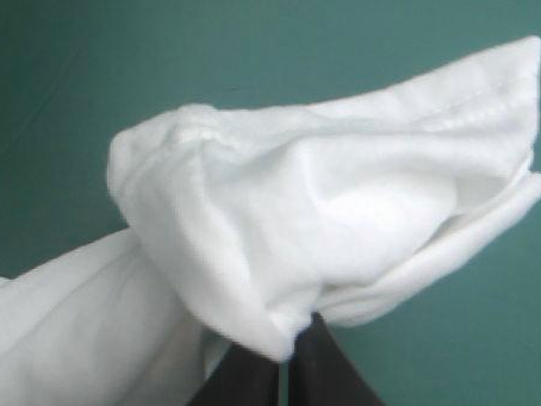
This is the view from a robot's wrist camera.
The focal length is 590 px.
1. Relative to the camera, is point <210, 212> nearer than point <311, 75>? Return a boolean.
true
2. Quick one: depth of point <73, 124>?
18.6 centimetres
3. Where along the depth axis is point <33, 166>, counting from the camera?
18.4 centimetres
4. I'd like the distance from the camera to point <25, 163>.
18.4 centimetres
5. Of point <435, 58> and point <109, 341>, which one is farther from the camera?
point <435, 58>
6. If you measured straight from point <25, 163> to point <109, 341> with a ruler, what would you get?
7.6 centimetres
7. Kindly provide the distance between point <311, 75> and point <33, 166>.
9.3 centimetres
